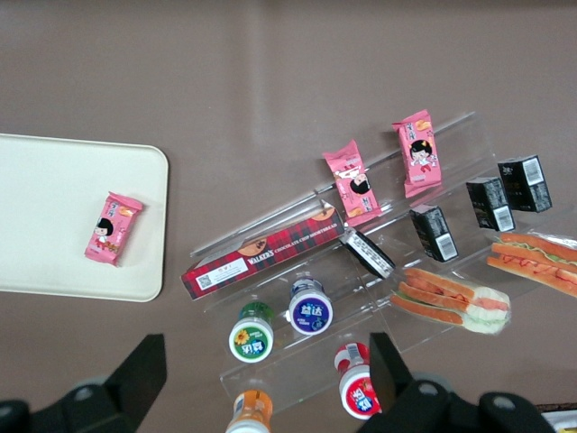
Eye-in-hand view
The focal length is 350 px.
3D distance between point (559, 412) and the pink snack packet at pixel (114, 228) ... 0.810 m.
distance camera to the pink snack packet at pixel (114, 228) ... 0.557 m.
point (167, 264) depth value ... 0.595 m.
point (294, 410) depth value ... 0.616 m.
viewer distance to the cream tray at pixel (46, 217) ... 0.589 m.
point (90, 179) camera range ... 0.584 m.
